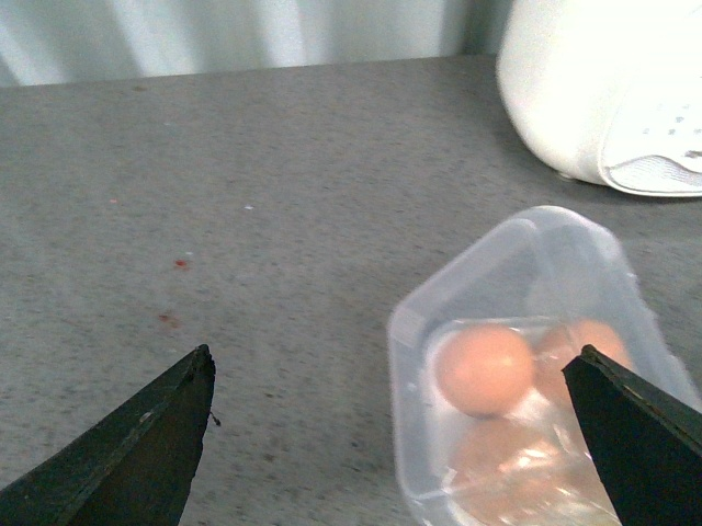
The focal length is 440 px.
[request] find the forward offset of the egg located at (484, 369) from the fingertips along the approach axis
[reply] Close to 5.8 centimetres.
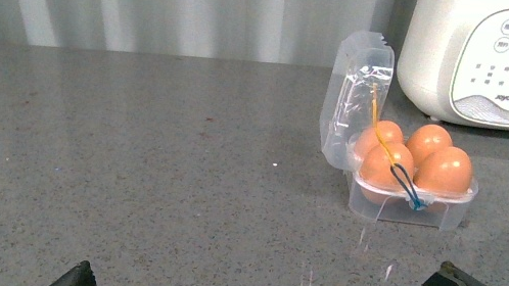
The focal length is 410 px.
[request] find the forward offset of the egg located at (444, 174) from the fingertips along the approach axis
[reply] Close to 20.5 centimetres.
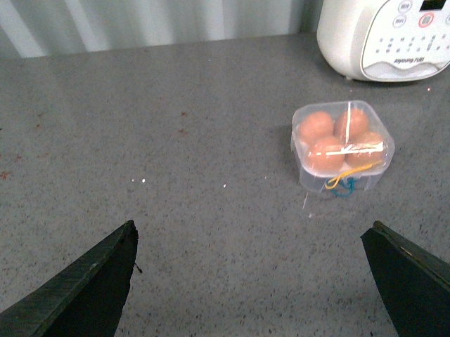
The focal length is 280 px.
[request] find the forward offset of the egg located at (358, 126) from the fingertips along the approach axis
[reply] Close to 22.7 centimetres.
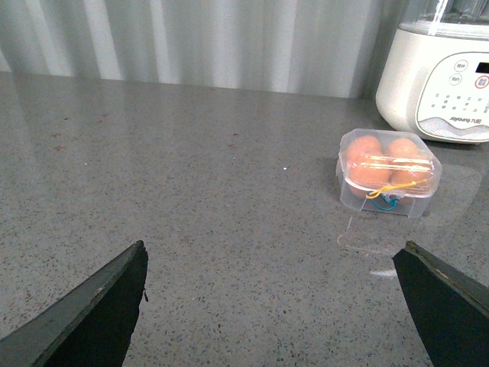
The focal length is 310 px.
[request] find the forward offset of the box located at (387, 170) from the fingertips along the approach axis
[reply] Close to 21.1 centimetres.
